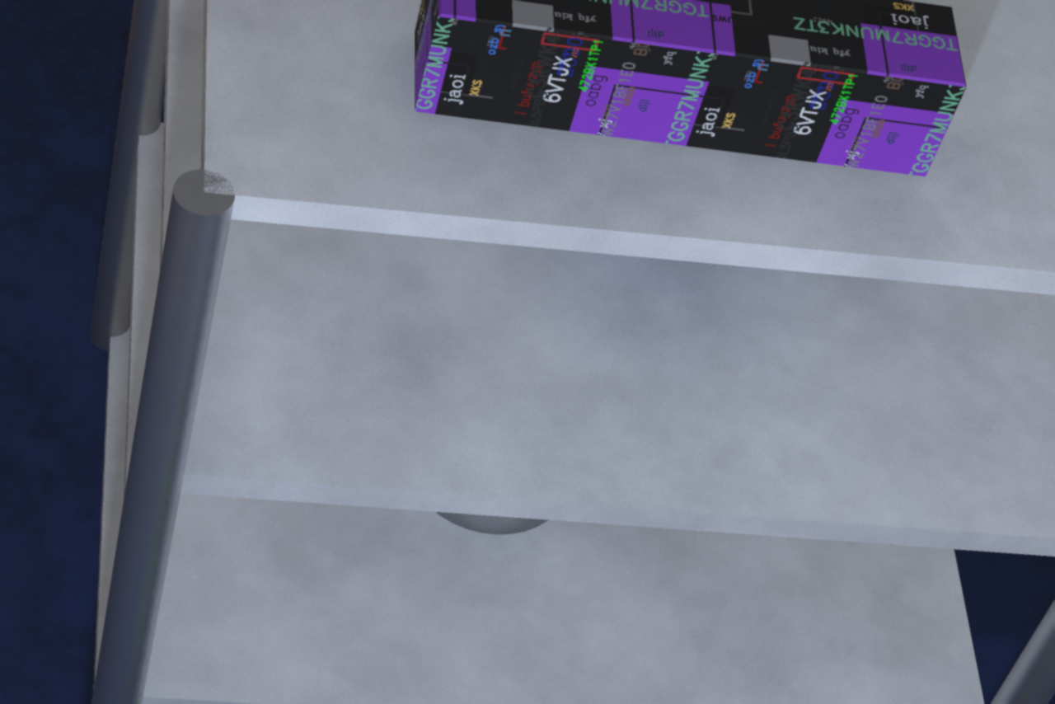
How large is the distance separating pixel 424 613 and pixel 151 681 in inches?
4.71

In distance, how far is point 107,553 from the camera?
1.31 m

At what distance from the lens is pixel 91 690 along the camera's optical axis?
1277 millimetres

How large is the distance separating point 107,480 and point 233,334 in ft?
1.09

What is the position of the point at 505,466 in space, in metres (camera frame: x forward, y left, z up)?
(1.016, 0.008, -0.042)

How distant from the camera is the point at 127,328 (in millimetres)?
1400

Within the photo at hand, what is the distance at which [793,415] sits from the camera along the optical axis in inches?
41.75

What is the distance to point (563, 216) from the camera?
0.90 meters

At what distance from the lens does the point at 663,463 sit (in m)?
1.03

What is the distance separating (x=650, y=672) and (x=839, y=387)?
0.16 meters

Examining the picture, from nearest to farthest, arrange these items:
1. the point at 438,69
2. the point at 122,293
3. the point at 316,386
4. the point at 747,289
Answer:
the point at 438,69
the point at 316,386
the point at 747,289
the point at 122,293

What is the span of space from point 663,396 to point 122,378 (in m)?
0.42

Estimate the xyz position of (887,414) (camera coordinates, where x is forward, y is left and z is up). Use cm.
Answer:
(107.1, -14.0, -2.4)

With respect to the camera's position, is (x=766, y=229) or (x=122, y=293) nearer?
(x=766, y=229)

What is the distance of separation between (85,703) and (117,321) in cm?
21.3

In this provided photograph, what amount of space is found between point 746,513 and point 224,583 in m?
0.24

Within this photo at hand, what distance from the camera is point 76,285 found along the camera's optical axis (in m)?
1.43

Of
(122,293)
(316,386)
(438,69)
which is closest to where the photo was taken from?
(438,69)

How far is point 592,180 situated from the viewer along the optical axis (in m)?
0.91

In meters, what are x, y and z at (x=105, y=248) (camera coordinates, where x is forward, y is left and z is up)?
(1.353, 0.207, 0.051)

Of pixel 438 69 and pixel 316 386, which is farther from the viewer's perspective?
pixel 316 386

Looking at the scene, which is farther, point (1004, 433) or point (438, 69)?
point (1004, 433)

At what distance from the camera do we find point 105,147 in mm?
1495
